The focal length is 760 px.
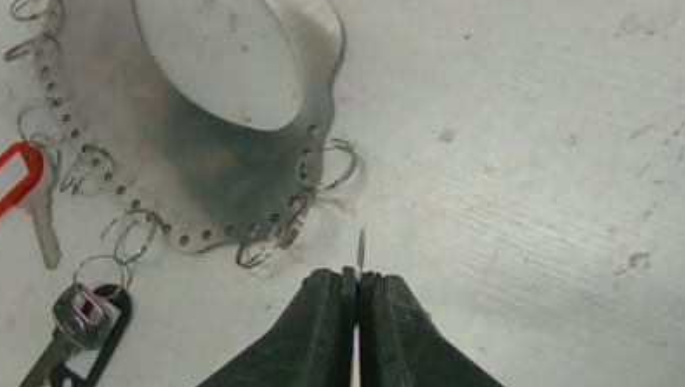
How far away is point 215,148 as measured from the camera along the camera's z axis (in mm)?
300

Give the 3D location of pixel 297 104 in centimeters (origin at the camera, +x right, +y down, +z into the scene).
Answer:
(-1.7, -3.4, 29.4)

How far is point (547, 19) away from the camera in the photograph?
26.7 cm

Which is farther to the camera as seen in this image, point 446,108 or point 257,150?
point 257,150

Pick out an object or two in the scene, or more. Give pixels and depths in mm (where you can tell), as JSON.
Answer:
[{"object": "dark-headed key", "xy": [84, 325], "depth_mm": 294}, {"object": "red-tagged key", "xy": [0, 184], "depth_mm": 334}, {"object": "keyring", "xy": [136, 236]}]

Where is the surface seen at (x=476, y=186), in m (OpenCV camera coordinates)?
(0.047, -0.002, 0.260)

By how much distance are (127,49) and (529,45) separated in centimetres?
17.1

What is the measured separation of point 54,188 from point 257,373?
26.0 cm

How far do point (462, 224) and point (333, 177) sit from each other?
5.2 centimetres

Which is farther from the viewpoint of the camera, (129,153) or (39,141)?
(39,141)

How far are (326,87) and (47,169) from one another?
5.15 inches

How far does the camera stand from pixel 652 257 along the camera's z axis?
0.234m

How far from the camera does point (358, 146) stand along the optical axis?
28.0cm

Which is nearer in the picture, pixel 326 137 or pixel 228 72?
pixel 326 137

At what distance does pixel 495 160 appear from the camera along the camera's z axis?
0.260 meters

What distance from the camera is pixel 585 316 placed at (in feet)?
0.776

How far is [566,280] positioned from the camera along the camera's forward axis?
0.242m

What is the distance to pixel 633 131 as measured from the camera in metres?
0.246
